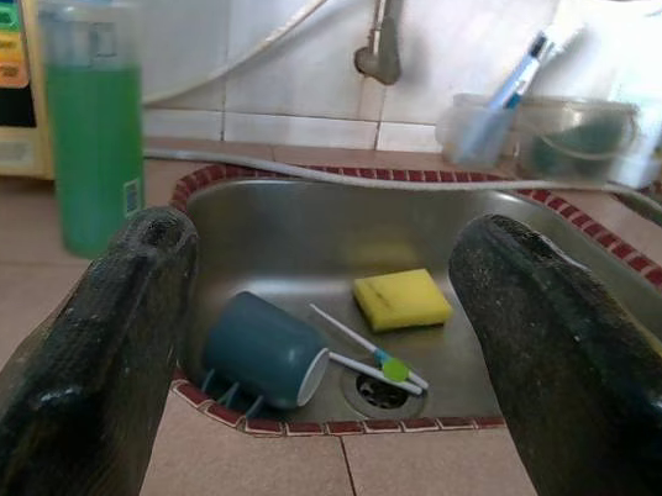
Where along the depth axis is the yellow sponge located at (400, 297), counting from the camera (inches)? 22.1 in.
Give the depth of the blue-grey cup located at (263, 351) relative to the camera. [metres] 0.431 m.
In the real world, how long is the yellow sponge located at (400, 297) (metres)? 0.099 m.
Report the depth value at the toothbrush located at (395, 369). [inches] 19.5 in.
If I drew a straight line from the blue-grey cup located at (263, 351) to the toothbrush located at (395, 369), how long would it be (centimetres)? 15.0 cm.
